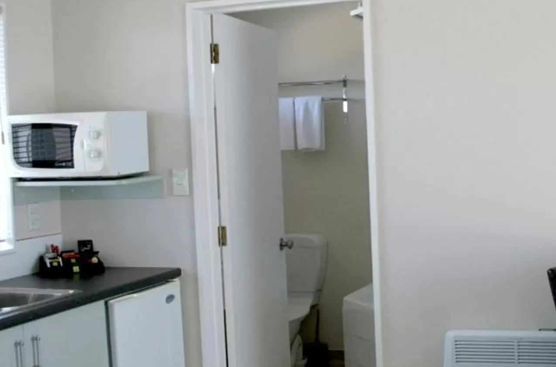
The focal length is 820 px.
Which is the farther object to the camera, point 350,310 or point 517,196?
point 350,310

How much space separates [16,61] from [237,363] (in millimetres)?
1596

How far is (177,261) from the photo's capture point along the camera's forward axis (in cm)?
366

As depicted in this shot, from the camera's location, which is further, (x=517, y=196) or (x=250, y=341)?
(x=250, y=341)

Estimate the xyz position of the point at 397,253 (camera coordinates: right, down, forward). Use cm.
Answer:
(48, 28, 325)

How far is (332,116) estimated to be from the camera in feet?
16.4

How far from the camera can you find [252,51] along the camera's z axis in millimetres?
3925

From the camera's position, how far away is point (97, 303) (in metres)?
3.20

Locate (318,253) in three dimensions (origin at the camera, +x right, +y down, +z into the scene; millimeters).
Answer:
(248, 411, 4877)

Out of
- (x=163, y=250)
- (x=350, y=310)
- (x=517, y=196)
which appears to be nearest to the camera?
(x=517, y=196)

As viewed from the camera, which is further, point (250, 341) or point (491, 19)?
point (250, 341)

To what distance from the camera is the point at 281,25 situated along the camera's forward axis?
5089 millimetres

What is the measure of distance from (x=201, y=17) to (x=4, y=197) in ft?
3.59

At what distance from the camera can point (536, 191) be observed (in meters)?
3.03

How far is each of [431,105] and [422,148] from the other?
0.17 meters

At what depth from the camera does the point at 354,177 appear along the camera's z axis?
16.2ft

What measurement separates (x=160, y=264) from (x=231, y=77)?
2.88 feet

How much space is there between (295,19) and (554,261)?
2567mm

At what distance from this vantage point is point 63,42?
12.6 feet

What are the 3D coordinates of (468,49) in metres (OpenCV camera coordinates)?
(0.73, -0.52, 3.11)

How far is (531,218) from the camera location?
304 centimetres

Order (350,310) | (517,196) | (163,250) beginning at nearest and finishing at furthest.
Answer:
(517,196) < (163,250) < (350,310)

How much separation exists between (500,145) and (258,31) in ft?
4.73
